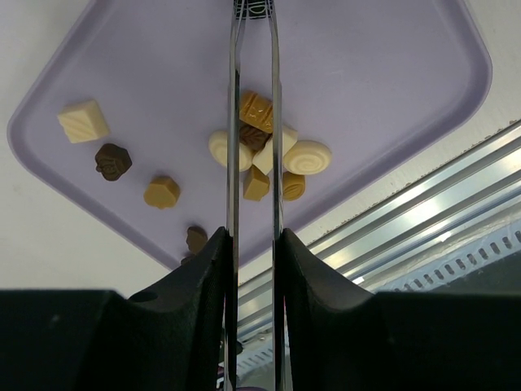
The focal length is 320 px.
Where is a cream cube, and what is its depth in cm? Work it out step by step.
Location: (82, 120)
Opposite edges: (64, 130), (102, 114)
Span in the image = √((102 − 64)² + (130 − 114)²) = 41 px
Real span ≈ 2.9 cm
Depth = focal length × real span ÷ span in the image = 320 × 2.9 ÷ 41 = 22.6 cm
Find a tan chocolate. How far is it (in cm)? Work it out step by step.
Location: (256, 187)
Opposite edges: (250, 200), (261, 174)
Span in the image = √((261 − 250)² + (200 − 174)²) = 28 px
Real span ≈ 2.2 cm
Depth = focal length × real span ÷ span in the image = 320 × 2.2 ÷ 28 = 25.1 cm
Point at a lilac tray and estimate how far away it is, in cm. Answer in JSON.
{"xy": [383, 75], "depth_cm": 21.8}
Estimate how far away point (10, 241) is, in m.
0.316
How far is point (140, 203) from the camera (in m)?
0.282
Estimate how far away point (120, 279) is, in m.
0.342
